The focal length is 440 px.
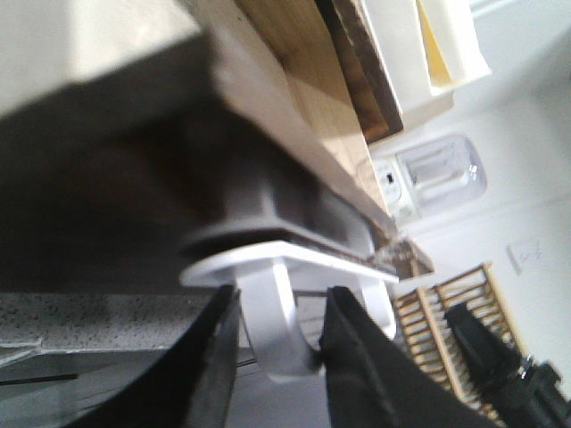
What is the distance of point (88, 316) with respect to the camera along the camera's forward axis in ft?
0.844

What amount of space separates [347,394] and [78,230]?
0.062 metres

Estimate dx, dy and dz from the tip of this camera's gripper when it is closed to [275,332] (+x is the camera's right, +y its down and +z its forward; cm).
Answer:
(-0.2, 0.0, -0.8)

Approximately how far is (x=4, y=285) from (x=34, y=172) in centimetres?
6.4

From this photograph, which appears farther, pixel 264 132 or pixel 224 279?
pixel 224 279

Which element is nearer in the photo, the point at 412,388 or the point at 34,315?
the point at 412,388

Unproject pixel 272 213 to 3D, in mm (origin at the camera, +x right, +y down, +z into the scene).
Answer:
(-3, 4, 90)

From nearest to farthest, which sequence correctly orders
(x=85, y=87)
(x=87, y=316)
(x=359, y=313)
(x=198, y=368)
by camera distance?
(x=85, y=87) → (x=198, y=368) → (x=359, y=313) → (x=87, y=316)

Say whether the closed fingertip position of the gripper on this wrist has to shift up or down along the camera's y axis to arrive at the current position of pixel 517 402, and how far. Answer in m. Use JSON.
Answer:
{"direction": "down", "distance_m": 0.154}

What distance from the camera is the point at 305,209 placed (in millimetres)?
91

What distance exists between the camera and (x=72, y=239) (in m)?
0.089

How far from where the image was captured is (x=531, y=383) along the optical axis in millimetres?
413

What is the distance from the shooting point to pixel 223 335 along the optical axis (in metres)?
0.089

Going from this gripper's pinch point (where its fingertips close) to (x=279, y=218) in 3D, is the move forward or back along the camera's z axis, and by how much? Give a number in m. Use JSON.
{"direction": "back", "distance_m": 0.023}

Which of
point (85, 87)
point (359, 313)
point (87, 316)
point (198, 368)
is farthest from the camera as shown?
point (87, 316)

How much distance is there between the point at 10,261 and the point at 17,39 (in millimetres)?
47

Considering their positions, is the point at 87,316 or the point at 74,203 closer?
the point at 74,203

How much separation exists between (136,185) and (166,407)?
33mm

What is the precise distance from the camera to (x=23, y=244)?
0.087m

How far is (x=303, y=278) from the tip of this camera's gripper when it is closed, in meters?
0.030

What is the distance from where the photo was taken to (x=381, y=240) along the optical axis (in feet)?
0.482

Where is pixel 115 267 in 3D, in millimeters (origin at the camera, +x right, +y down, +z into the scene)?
(-43, 18, 112)

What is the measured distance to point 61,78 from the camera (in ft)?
0.296

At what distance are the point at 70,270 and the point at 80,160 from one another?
60mm

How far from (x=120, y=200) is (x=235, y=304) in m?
0.042

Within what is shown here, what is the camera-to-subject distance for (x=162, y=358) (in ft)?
0.261

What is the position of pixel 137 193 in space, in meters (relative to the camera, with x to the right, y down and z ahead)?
(-0.024, -0.001, 0.071)
